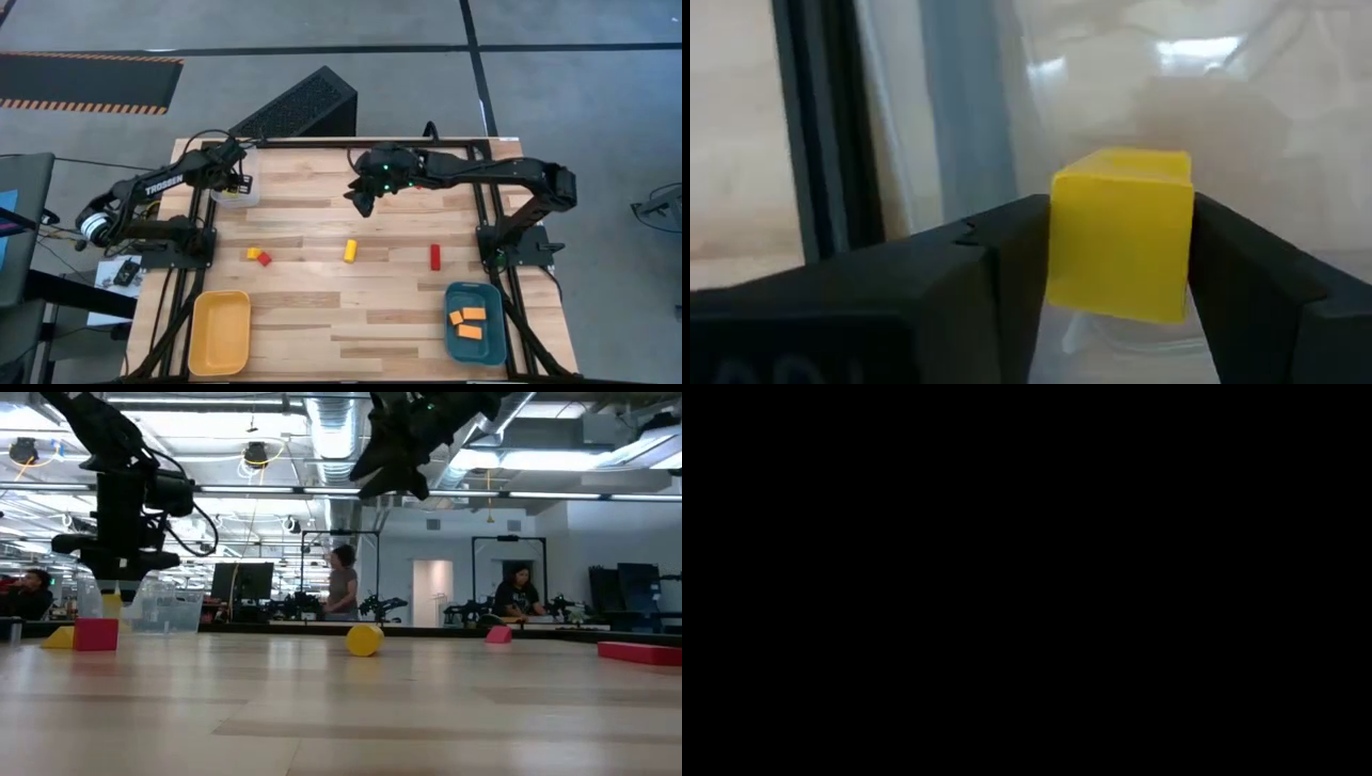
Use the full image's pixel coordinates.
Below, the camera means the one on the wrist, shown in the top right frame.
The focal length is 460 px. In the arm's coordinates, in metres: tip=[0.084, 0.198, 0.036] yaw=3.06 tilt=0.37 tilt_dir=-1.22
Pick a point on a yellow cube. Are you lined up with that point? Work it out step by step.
Yellow cube: pixel (1123, 224)
Spot straight below the gripper: (1115, 215)
Offset right in the picture ≈ 0.003 m
Offset up in the picture ≈ 0.001 m
Picture right, in the arm's axes = (cos(yaw), sin(yaw)) = (cos(3.06), sin(3.06)) = (-0.997, 0.082)
Picture up, in the arm's axes = (-sin(yaw), cos(yaw)) = (-0.082, -0.997)
Move = offset right · picture right + offset up · picture up = 0.003 · (-0.997, 0.082) + 0.001 · (-0.082, -0.997) = (-0.003, -0.001) m
Goal = tip + move = (0.084, 0.198) + (-0.003, -0.001) = (0.081, 0.197) m
Distance to move = √((-0.003)² + (-0.001)²) = 0.003 m
Lined up (within 0.02 m)? 0.003 < 0.02, so yes
